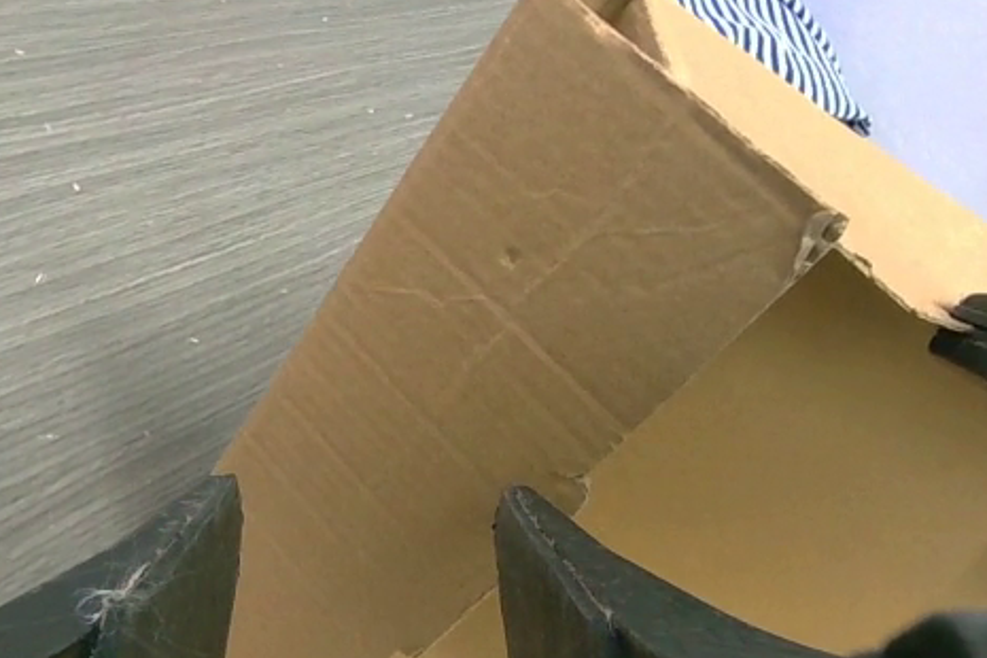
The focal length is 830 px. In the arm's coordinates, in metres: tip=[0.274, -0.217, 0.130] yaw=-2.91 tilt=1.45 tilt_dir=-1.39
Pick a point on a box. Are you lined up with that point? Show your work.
Box: at (648, 296)
Where the gripper would land if lowered vertically: (179, 646)
Gap right in the image ≈ 0.029 m
Gap up in the image ≈ 0.021 m
Image right, in the arm's axes = (cos(yaw), sin(yaw)) = (cos(-2.91), sin(-2.91)) = (-0.973, -0.230)
Image up, in the arm's axes = (-sin(yaw), cos(yaw)) = (0.230, -0.973)
Move = gap right × image right + gap up × image up = 0.029 × (-0.973, -0.230) + 0.021 × (0.230, -0.973) = (-0.023, -0.027) m
New position = tip + move = (0.274, -0.217) + (-0.023, -0.027) = (0.251, -0.244) m
Length of the move = √((-0.023)² + (-0.027)²) = 0.035 m
Lined up (within 0.02 m)? 0.035 ≥ 0.02, so no
